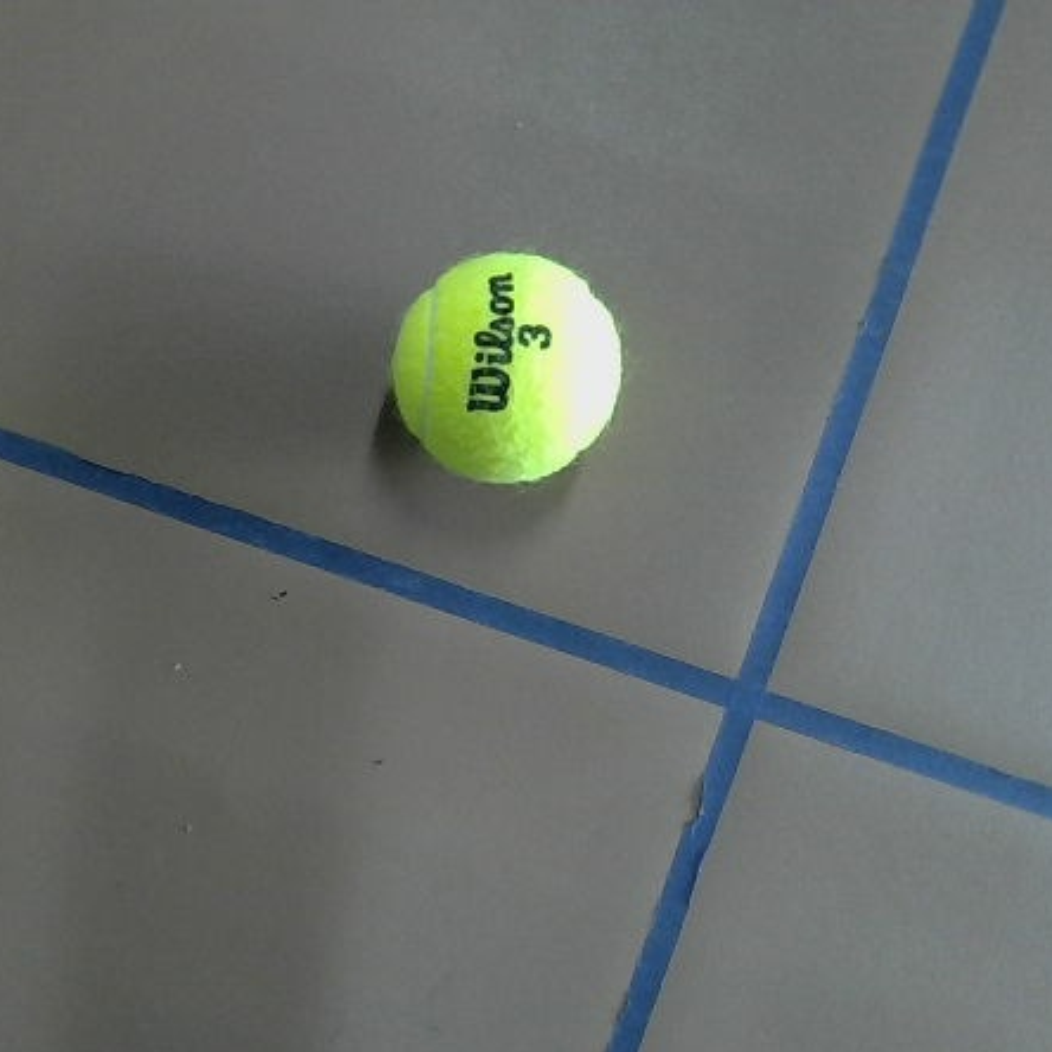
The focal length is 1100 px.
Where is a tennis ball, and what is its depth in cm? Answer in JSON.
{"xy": [510, 356], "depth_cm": 30.2}
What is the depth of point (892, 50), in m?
0.36
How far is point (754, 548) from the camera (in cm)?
36.6
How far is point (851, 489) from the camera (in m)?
0.37
